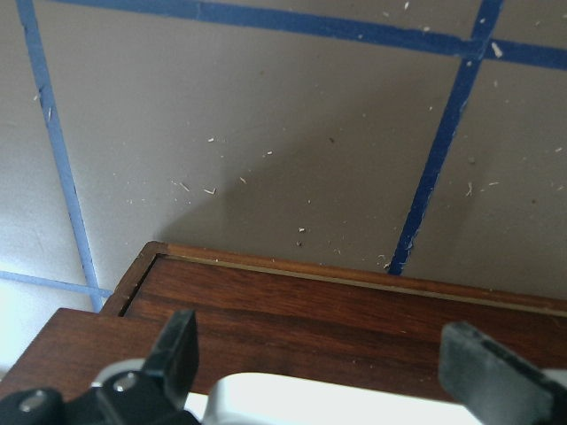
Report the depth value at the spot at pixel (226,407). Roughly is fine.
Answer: 17 centimetres
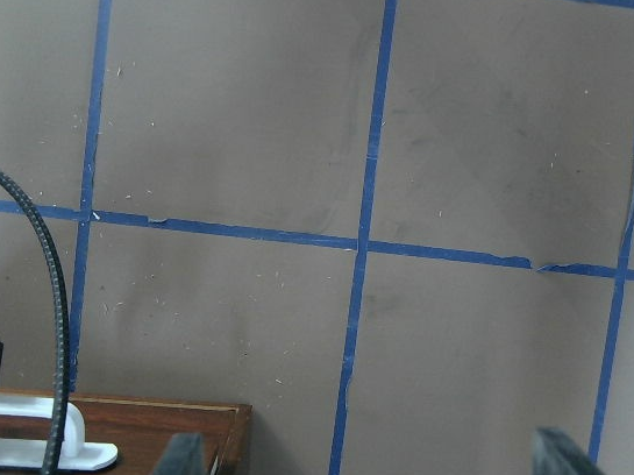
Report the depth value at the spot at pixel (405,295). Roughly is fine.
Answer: 48 centimetres
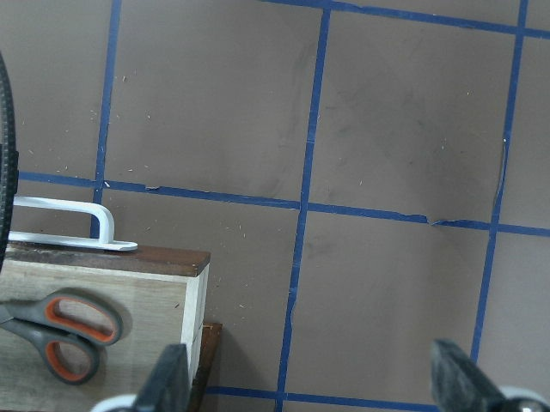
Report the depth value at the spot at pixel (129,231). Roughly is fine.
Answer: 48 centimetres
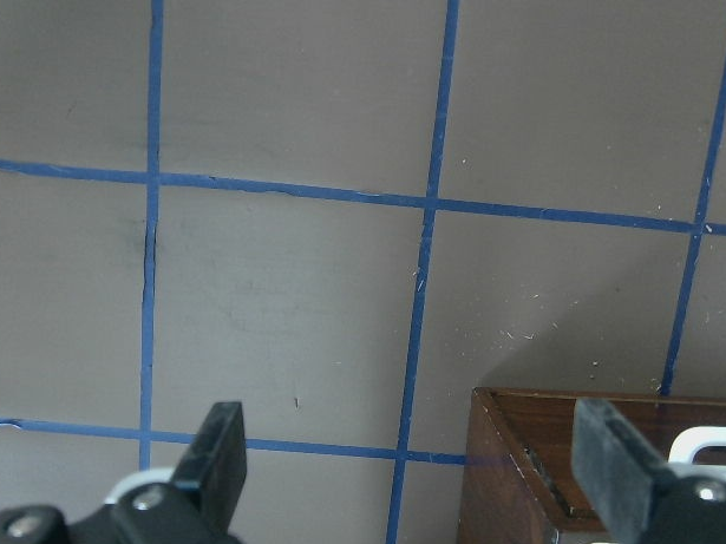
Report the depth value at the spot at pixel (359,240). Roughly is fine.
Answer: 48 centimetres
